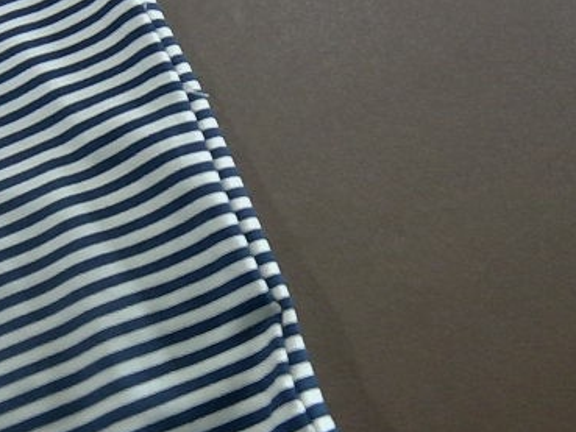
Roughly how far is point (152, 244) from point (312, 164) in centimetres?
4.8

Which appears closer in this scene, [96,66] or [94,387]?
[94,387]

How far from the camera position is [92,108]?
0.20m

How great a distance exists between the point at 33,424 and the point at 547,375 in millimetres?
125

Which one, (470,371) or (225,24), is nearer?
(470,371)

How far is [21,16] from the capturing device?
0.21m

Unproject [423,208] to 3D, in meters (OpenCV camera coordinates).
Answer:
(0.035, -0.002, 0.188)

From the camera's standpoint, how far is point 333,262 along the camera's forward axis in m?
0.19

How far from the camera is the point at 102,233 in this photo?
191 mm

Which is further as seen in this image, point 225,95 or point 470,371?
point 225,95

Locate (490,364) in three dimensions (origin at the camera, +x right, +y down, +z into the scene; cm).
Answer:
(4.8, 3.5, 17.7)

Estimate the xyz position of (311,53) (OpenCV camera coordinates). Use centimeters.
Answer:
(0.7, -4.6, 20.1)

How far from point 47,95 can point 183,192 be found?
0.167 feet

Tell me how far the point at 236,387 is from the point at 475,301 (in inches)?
2.44

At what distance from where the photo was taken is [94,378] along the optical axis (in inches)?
7.14

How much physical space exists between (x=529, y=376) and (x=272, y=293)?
6.4cm

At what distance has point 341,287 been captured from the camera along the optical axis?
18.5 cm

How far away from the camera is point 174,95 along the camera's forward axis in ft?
0.64

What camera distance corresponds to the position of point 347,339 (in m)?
0.18

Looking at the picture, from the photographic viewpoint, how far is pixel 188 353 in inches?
7.16

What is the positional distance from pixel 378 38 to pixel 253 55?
35mm
